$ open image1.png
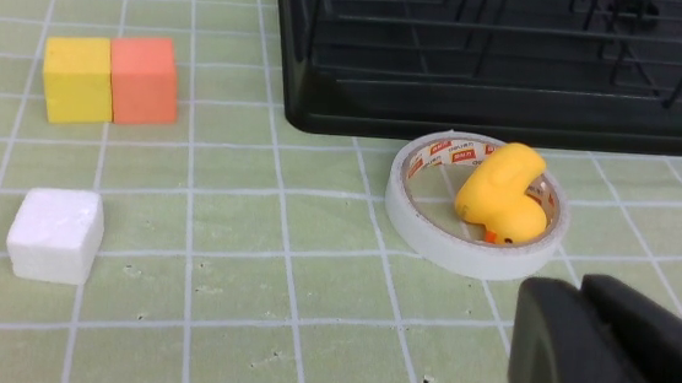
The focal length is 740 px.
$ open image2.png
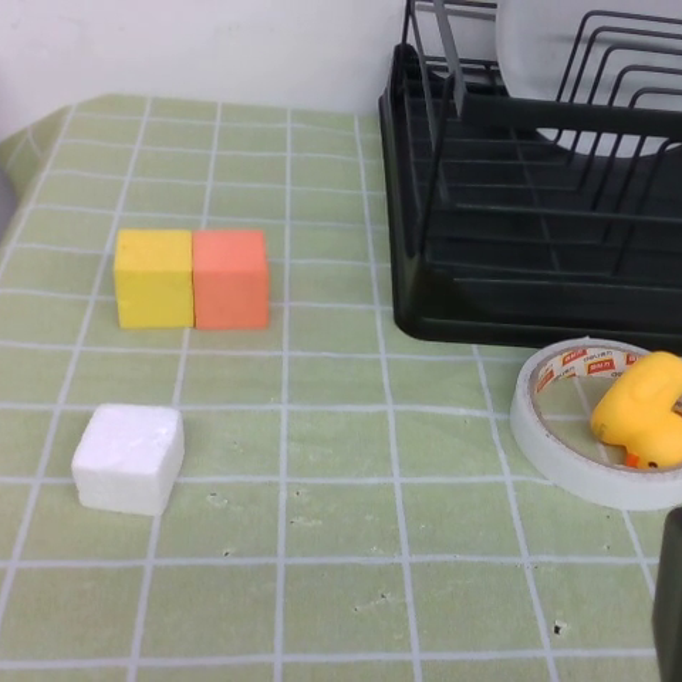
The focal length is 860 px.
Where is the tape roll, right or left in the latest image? right
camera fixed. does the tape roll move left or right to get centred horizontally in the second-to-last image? left
